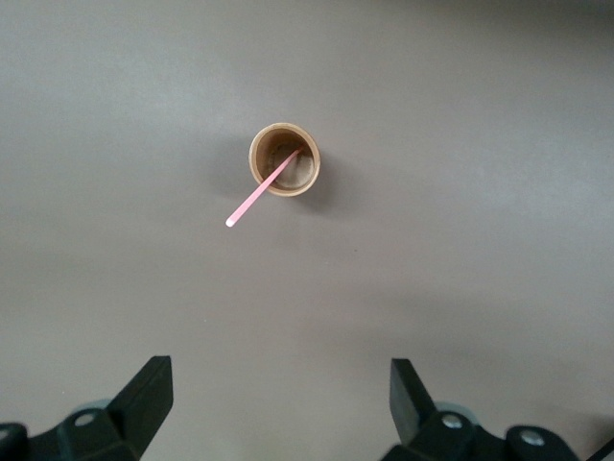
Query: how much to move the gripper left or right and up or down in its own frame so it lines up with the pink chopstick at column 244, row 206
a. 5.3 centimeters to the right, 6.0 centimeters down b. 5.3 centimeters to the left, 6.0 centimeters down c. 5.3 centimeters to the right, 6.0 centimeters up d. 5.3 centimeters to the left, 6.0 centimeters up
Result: d. 5.3 centimeters to the left, 6.0 centimeters up
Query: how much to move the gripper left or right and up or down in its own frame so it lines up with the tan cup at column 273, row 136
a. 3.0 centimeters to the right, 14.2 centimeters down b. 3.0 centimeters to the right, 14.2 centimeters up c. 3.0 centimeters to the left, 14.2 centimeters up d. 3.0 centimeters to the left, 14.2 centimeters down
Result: c. 3.0 centimeters to the left, 14.2 centimeters up
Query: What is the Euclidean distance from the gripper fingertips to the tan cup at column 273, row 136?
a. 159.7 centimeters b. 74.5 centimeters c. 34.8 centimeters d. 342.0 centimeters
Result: c. 34.8 centimeters
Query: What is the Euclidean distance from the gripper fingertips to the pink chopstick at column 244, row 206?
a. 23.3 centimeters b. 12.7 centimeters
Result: a. 23.3 centimeters
